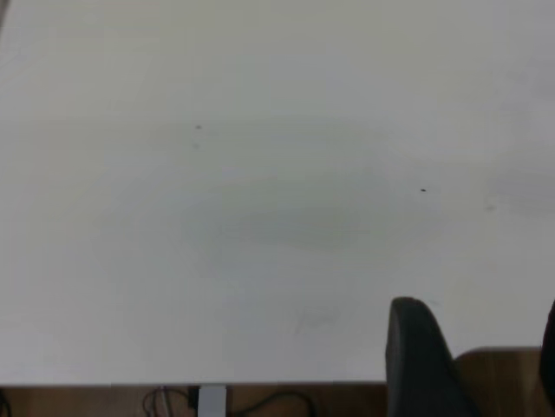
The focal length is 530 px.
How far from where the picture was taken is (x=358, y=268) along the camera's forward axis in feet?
1.444

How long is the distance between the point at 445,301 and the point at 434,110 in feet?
0.588

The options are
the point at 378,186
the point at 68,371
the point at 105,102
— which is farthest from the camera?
the point at 105,102

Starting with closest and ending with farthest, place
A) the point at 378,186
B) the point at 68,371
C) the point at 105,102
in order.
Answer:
the point at 68,371
the point at 378,186
the point at 105,102

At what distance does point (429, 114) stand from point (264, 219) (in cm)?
18.4

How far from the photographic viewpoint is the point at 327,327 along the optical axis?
0.422m

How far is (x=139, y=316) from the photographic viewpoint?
43.0 cm

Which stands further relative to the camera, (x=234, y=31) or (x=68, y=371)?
(x=234, y=31)

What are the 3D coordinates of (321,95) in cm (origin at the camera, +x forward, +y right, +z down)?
(50.6, 3.6, -11.4)

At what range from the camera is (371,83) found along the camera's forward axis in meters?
0.509

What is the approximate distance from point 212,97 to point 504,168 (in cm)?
27.4

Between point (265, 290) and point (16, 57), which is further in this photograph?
point (16, 57)

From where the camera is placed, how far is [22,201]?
0.474 m

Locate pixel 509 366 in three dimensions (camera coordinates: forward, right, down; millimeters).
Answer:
(415, 175, 117)

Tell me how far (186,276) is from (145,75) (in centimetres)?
21.0

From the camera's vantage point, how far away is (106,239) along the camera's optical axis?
0.457m

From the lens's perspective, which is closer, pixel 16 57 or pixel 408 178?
pixel 408 178

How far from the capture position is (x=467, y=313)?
1.391 feet

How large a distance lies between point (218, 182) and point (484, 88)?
0.264 m

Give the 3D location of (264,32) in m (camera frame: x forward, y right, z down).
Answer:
(0.537, -0.019, -0.183)

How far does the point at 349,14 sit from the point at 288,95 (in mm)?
114

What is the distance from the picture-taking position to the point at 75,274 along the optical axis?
0.446 meters

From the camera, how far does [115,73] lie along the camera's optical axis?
0.522 m
